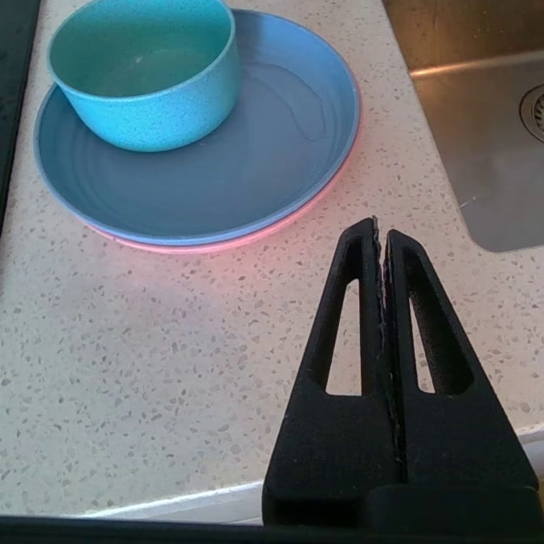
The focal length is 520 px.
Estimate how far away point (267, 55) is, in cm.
38.2
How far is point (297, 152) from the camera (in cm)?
34.0
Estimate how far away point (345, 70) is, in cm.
34.3
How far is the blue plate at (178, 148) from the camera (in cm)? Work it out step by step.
True size ≈ 19.7 cm
Opposite edges: (59, 199), (352, 76)
Size in the image = √((352 - 59)² + (199 - 76)²) = 318 px
Depth = focal length × true size / size in the image = 520 × 19.7 / 318 = 32.2 cm
